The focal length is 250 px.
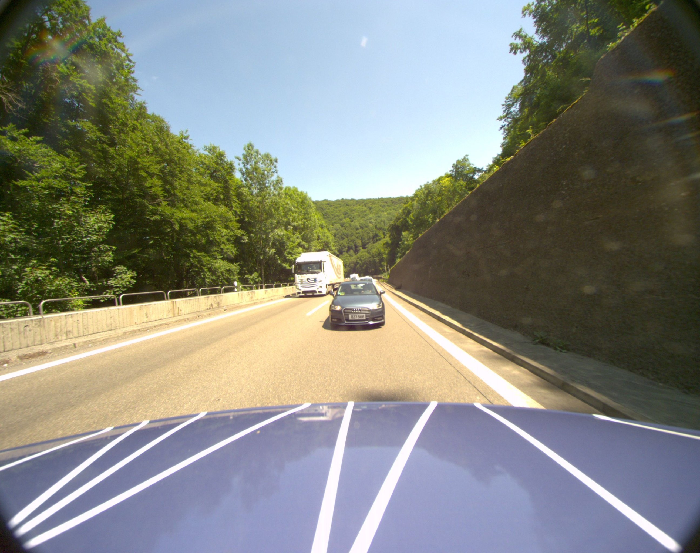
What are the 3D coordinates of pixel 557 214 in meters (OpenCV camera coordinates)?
(4.28, -1.35, 5.11)

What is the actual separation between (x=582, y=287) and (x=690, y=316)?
1436 mm

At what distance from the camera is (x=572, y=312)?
4.15 meters

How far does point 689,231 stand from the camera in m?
2.91

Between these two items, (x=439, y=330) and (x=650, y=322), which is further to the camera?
(x=439, y=330)

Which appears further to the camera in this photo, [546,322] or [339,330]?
[339,330]

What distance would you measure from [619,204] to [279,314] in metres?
11.3

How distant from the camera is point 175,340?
23.8 ft

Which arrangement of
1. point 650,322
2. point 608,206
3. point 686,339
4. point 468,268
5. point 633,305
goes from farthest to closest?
point 468,268 > point 608,206 > point 633,305 > point 650,322 > point 686,339

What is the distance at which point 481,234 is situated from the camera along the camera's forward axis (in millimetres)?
8539

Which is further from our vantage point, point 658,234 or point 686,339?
point 658,234

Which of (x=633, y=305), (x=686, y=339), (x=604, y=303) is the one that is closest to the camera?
(x=686, y=339)

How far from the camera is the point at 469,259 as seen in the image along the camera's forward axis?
8954 mm

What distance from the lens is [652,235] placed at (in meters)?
3.27

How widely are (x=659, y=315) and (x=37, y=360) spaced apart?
11.0 metres

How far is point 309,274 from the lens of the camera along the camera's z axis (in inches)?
805

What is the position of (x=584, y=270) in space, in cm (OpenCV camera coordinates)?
(393, -15, 414)

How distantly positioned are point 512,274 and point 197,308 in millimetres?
12735

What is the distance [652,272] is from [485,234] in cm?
518

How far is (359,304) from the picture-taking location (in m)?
7.20

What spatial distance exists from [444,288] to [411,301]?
3.33 m

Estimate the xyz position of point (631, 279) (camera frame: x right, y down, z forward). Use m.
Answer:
(3.85, 0.00, 3.38)

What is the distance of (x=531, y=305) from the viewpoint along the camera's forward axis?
16.9 feet
